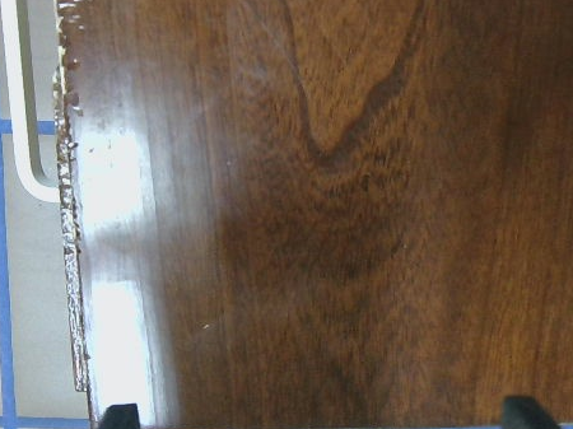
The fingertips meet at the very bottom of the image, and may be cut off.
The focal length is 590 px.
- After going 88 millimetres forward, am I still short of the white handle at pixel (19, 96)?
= yes
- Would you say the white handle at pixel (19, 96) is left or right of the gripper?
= left
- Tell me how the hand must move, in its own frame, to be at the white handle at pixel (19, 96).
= left by 131 millimetres, up by 93 millimetres, forward by 127 millimetres
